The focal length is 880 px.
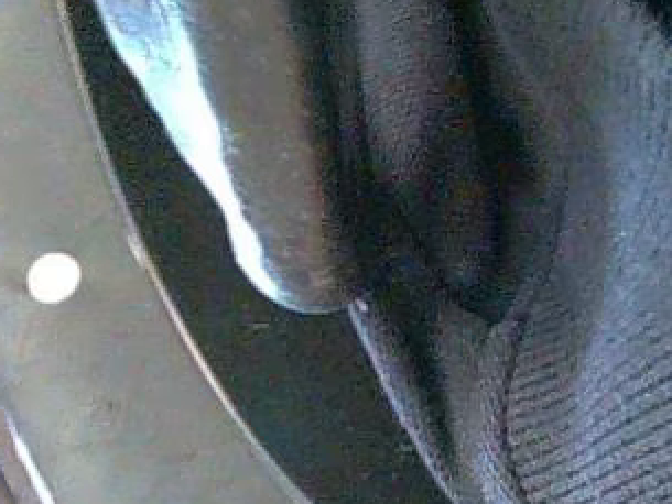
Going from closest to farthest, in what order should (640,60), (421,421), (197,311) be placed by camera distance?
(640,60), (421,421), (197,311)

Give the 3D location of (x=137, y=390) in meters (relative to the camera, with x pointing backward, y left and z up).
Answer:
(-0.369, 0.081, -0.057)

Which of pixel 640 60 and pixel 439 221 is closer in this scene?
pixel 640 60

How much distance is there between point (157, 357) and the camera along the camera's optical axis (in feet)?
1.206

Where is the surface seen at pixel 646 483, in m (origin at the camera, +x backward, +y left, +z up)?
(-0.059, -0.022, -0.016)

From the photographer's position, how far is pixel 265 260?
0.263ft

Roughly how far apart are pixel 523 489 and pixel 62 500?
348 mm

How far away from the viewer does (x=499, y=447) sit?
70mm

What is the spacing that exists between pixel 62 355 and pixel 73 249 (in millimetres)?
45

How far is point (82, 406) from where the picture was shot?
14.84 inches

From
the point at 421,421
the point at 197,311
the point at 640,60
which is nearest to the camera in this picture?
the point at 640,60

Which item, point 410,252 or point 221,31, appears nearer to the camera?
point 221,31

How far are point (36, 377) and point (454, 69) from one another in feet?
1.111

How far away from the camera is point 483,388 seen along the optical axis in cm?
7.6

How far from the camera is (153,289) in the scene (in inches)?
14.65

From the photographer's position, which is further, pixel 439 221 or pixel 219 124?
pixel 439 221

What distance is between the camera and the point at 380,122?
0.087 metres

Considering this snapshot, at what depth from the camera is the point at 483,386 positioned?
0.076 meters

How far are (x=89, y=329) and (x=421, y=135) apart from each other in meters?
0.316

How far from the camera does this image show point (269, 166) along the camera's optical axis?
68 mm

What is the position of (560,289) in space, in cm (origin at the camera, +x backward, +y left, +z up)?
(-6.8, -1.8, -0.3)

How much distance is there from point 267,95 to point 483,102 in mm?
30
